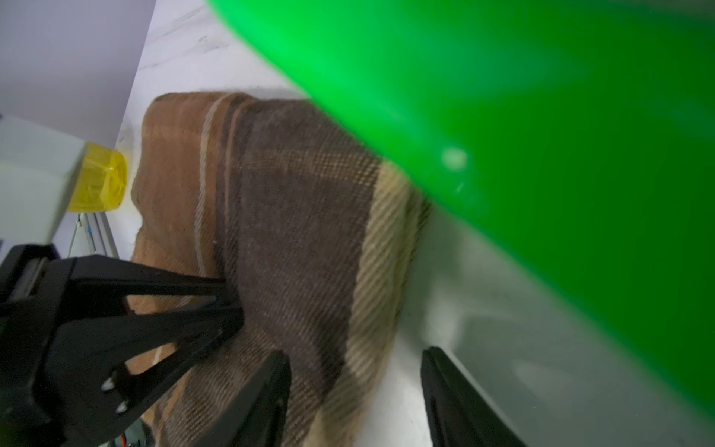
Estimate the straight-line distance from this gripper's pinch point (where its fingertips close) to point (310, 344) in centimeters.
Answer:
2.2

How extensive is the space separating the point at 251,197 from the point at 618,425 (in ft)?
0.539

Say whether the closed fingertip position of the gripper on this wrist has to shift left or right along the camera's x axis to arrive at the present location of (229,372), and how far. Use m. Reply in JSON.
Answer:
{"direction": "left", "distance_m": 0.074}

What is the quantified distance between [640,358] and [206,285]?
192 millimetres

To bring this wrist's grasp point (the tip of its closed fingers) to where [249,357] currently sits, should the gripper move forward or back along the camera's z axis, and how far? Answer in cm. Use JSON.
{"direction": "forward", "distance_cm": 4.5}

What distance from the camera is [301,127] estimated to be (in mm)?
113

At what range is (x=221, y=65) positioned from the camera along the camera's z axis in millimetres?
216

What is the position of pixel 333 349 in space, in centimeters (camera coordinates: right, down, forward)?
(-0.8, 4.9, 10.2)

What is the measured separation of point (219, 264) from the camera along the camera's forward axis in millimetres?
166

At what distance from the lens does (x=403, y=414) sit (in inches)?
4.52

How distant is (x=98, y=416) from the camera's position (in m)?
0.120

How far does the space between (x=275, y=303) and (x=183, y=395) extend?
0.397 ft

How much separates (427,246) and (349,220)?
0.038m

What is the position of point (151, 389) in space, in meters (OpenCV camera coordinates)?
(-0.108, 0.084, 0.134)

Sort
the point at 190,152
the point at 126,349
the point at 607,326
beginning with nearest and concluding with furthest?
the point at 607,326 < the point at 126,349 < the point at 190,152

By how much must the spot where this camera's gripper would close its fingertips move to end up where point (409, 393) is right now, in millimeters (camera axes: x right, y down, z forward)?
(25, 22, 19)

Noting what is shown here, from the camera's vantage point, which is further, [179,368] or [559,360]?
[179,368]

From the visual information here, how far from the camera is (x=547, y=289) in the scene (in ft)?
0.287

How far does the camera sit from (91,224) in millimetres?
412

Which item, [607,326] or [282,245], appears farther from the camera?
[282,245]

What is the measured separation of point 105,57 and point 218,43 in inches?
10.68

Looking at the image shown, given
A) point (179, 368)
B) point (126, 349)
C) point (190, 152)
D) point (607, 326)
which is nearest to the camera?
point (607, 326)

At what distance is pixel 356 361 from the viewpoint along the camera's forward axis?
9.9cm

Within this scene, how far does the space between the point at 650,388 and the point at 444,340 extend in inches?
2.33

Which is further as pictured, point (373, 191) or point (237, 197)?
point (237, 197)

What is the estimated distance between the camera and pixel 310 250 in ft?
0.362

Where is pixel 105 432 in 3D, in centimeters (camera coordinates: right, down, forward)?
(-12.4, 9.9, 12.5)
